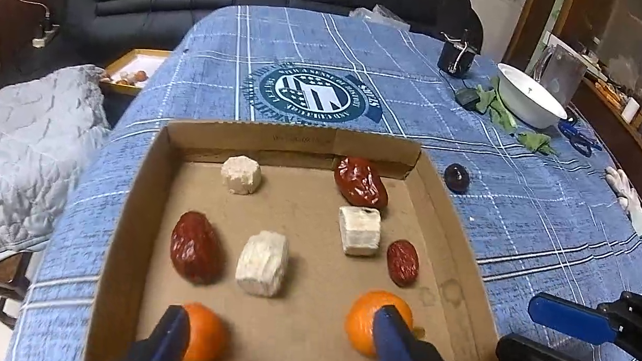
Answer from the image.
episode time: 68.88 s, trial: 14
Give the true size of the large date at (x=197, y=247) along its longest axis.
Around 0.042 m.

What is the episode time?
The episode time is 68.88 s.

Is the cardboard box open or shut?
The cardboard box is open at the top.

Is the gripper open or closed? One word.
Open

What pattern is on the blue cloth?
The blue cloth has white stripes and lines, along with a round printed emblem.

